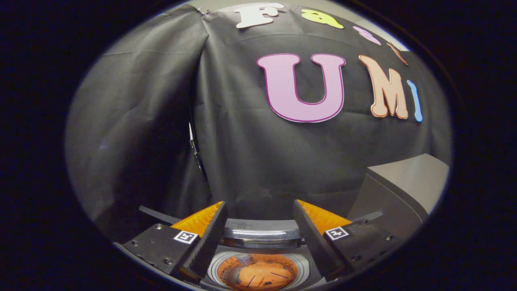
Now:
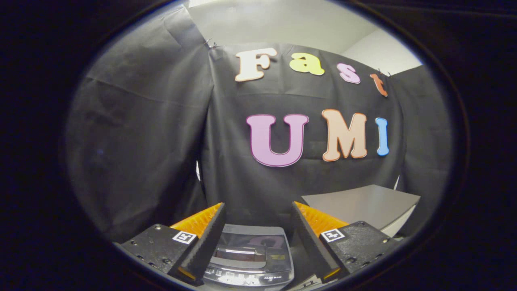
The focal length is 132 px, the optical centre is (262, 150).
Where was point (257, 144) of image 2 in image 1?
[276, 92]
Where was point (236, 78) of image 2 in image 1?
[238, 26]
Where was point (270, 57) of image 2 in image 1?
[277, 9]
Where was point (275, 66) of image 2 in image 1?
[285, 15]
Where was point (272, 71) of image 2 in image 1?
[283, 18]
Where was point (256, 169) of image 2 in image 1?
[278, 129]
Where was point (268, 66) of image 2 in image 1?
[276, 14]
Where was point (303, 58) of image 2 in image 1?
[315, 13]
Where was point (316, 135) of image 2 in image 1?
[355, 82]
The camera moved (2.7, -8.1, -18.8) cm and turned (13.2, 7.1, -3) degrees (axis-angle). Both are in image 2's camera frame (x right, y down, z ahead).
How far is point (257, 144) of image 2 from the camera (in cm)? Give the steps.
In image 1: (276, 92)
Lens distortion: too large to triangulate
Estimated depth ≈ 57.3 cm
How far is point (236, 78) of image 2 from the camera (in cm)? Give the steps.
In image 1: (238, 26)
Lens distortion: too large to triangulate
Estimated depth ≈ 58.5 cm
